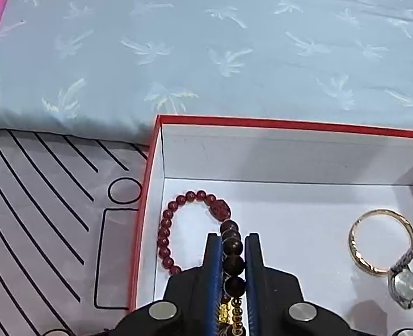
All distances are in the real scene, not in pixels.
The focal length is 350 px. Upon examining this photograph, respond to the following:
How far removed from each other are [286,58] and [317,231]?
175 millimetres

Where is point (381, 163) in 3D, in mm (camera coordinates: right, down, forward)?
(139, -3, 253)

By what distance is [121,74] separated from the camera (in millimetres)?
289

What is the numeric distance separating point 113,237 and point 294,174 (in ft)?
0.469

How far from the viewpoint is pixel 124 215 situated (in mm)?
245

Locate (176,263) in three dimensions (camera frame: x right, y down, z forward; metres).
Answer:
(-0.021, 0.063, 0.225)

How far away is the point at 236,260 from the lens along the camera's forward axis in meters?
0.123

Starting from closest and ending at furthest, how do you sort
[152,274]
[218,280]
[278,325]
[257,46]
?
[278,325] < [218,280] < [152,274] < [257,46]

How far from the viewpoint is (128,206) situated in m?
0.250

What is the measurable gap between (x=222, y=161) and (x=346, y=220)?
0.106m

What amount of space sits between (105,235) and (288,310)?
0.181 meters

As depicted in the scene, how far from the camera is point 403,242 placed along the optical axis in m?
0.239

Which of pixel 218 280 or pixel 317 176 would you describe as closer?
pixel 218 280

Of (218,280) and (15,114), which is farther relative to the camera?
(15,114)

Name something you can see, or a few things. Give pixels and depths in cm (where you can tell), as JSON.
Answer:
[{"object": "silver watch", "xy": [408, 283], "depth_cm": 21.6}, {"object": "red bead bracelet", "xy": [176, 221]}, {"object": "light blue quilt", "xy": [261, 28], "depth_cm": 35.9}, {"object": "gold bangle", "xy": [383, 244]}]

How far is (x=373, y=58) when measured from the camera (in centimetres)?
34.6

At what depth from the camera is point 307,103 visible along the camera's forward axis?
0.287 metres

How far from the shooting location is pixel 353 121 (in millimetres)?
278
